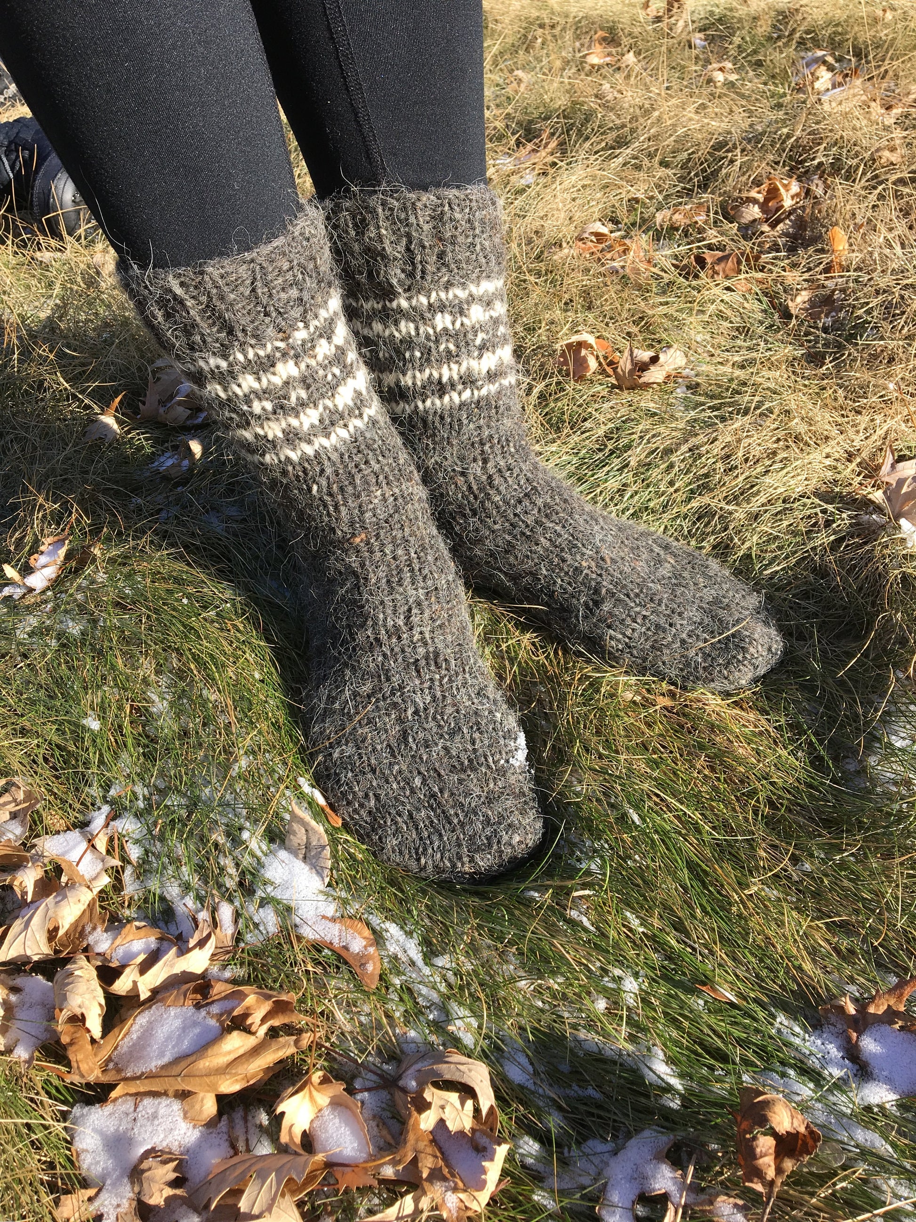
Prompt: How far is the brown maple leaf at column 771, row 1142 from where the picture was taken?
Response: Approximately 40.5 cm.

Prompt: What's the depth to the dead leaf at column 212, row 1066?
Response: 43.2 cm.

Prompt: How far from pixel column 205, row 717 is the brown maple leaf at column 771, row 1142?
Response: 32.3 cm or so.

